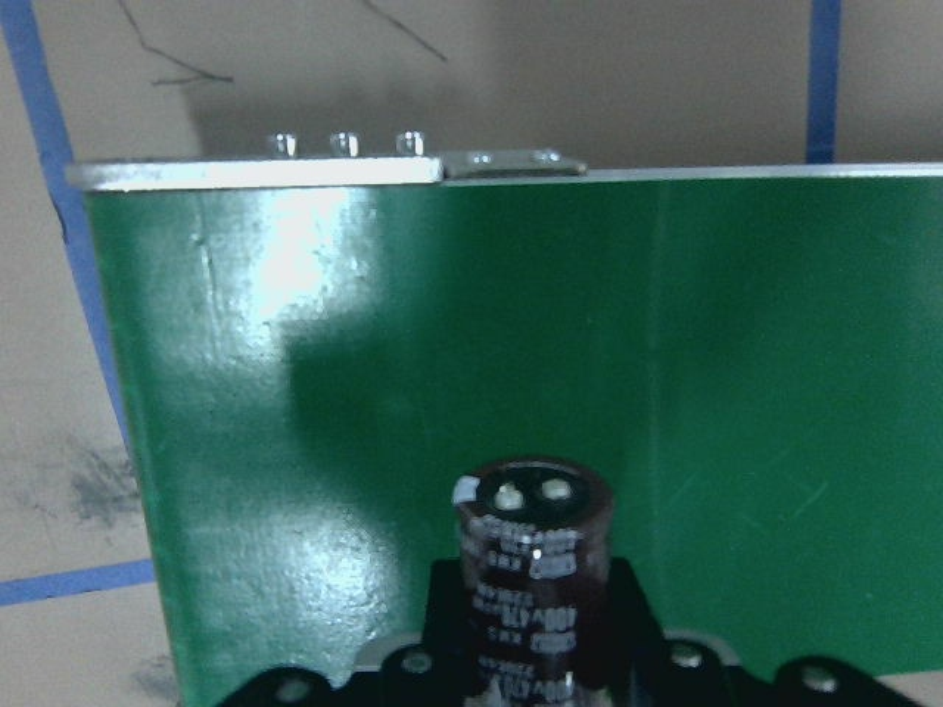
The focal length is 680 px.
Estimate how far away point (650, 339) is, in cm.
17.4
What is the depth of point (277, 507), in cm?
17.4
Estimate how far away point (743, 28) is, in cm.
22.0
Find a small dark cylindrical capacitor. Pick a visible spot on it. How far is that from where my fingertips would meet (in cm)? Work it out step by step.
Where the fingertips would meet: pixel (528, 600), depth ≈ 16.0 cm
Small dark cylindrical capacitor: pixel (535, 516), depth ≈ 12.9 cm
Forward = object depth - fingertip depth = 12.9 - 16.0 = -3.1 cm
Right of the fingertips ≈ -0.1 cm
Down from the fingertips ≈ -2.7 cm
Total distance = sqrt(forward^2 + right^2 + down^2) = sqrt((-3.1)^2 + (-0.1)^2 + (-2.7)^2) = 4.1 cm
